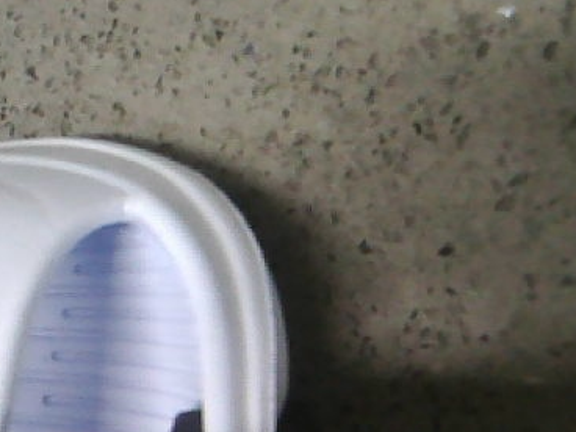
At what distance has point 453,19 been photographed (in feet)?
0.453

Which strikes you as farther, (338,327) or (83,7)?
(83,7)

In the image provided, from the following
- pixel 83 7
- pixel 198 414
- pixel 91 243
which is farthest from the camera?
pixel 83 7

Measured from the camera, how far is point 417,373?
0.130m

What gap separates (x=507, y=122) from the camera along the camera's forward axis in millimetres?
131

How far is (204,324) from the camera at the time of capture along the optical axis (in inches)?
4.22

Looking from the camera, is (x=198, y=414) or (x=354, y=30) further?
(x=354, y=30)

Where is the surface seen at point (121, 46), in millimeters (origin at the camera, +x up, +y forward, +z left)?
(37, 166, 36)

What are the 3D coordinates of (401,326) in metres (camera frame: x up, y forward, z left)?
(-0.019, 0.132, -0.019)

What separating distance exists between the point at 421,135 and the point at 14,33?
0.331ft

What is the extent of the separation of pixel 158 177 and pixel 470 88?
0.182 ft

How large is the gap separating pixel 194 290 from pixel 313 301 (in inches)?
1.34

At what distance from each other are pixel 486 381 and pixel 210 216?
5.2cm

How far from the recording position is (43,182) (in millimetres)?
140

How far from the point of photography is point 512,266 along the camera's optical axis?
12.7 cm

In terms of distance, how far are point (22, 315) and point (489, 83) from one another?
0.087 metres

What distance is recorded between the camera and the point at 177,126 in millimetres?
157

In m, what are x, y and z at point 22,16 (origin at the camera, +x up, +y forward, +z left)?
(0.046, 0.179, 0.062)

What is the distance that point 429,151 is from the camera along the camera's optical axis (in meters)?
0.136

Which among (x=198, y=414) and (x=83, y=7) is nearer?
(x=198, y=414)

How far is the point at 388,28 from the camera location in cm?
14.3

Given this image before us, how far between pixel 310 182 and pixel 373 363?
0.035 meters

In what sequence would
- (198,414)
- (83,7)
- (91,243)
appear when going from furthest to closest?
(83,7) → (91,243) → (198,414)
